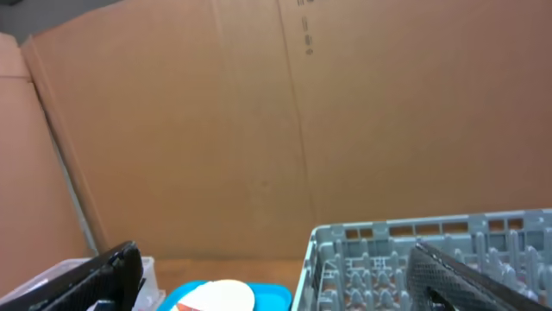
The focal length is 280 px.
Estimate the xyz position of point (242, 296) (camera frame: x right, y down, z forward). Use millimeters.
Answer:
(-66, 307, 602)

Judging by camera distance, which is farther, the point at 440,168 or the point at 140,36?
the point at 140,36

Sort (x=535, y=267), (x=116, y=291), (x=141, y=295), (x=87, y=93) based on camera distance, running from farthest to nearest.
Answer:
(x=87, y=93), (x=141, y=295), (x=535, y=267), (x=116, y=291)

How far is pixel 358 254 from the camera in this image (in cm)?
64.5

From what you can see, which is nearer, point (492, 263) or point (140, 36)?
point (492, 263)

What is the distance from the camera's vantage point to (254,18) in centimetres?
61.5

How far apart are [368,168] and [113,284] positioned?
59.9 centimetres

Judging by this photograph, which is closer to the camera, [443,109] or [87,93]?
[443,109]

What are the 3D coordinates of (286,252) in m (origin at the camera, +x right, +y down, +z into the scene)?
(0.035, 0.261, 0.742)

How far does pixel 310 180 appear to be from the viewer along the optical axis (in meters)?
0.670

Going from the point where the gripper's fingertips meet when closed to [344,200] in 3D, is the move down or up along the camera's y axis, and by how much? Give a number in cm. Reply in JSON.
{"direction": "down", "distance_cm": 7.4}

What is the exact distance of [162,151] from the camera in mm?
785

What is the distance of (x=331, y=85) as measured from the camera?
1.970 feet

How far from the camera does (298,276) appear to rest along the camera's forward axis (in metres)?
0.659

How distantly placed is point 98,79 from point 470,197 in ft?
3.210

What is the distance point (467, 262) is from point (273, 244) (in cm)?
43.5

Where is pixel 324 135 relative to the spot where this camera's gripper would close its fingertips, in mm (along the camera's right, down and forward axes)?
(115, -78, 537)

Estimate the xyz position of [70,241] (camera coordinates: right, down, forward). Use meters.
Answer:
(-0.723, 0.310, 0.986)

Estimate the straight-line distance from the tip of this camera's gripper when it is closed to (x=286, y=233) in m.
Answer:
0.656

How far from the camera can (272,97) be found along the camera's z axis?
25.46 inches

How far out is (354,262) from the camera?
0.635 meters

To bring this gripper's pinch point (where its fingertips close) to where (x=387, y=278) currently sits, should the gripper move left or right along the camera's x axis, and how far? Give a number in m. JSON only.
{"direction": "right", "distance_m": 0.226}

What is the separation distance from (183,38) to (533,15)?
696mm

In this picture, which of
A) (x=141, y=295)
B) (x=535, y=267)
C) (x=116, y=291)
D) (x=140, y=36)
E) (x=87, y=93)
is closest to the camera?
(x=116, y=291)

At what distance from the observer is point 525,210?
0.544 metres

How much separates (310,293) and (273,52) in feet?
1.625

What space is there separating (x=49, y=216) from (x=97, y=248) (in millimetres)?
190
